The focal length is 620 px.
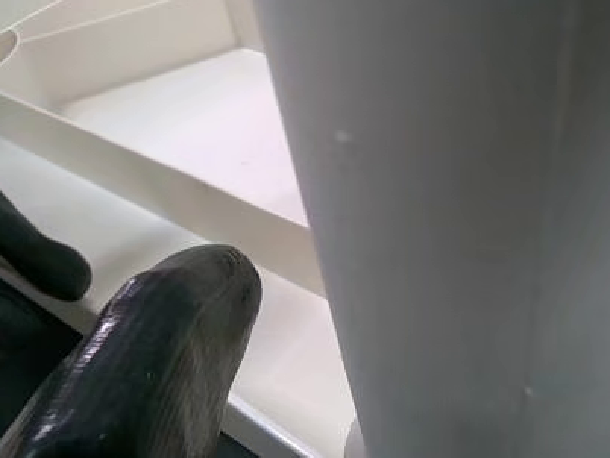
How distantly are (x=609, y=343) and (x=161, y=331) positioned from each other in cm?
4.5

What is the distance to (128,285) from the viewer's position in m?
0.08

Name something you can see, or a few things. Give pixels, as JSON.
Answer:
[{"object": "leg", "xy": [484, 143]}]

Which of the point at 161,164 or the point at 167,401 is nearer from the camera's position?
the point at 167,401

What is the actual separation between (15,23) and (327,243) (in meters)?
0.32

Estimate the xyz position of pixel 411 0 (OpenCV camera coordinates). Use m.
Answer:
(0.007, -0.015, 0.038)

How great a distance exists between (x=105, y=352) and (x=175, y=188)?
6.10 inches

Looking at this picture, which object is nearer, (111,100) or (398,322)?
(398,322)

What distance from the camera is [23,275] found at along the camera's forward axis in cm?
18.6

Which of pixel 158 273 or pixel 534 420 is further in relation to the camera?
pixel 158 273

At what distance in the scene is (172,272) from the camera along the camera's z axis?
79 millimetres

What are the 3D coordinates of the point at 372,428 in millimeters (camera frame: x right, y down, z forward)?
(7, 22, 67)

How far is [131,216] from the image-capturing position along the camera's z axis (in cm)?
23.5

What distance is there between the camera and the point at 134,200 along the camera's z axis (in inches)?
9.42

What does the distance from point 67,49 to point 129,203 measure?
0.395 ft

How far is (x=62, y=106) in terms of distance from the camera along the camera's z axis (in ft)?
1.05

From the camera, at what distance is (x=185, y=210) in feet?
0.72

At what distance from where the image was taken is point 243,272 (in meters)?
0.09
